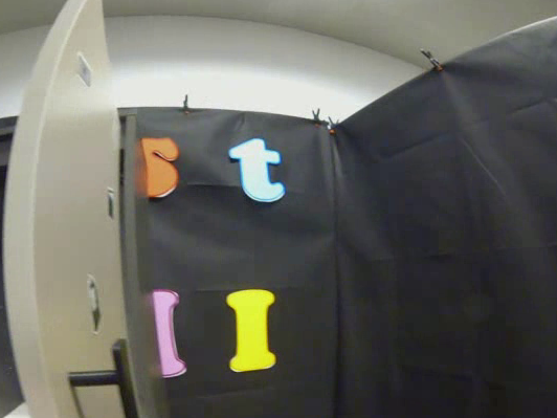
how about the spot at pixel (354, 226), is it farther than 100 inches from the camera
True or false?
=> false
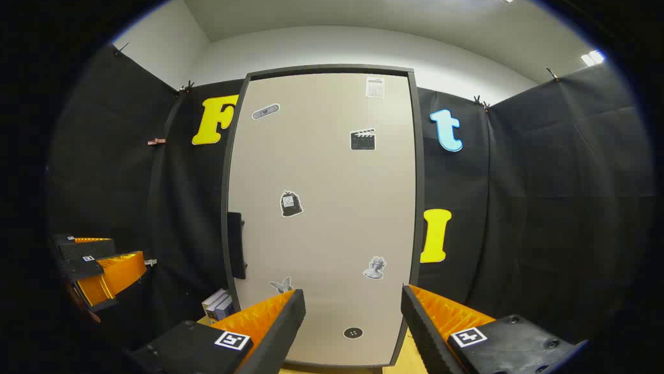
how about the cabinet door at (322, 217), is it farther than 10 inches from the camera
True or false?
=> true
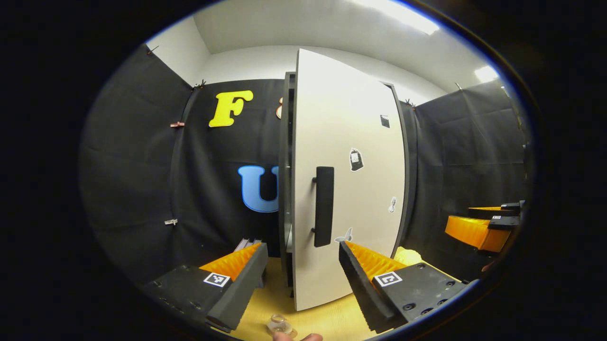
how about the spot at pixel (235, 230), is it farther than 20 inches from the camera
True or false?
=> true
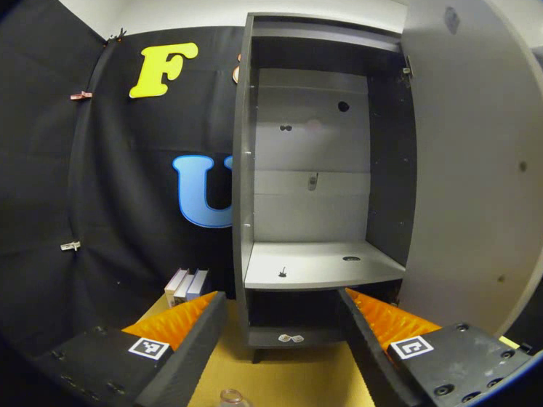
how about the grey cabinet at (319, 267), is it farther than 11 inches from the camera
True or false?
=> true
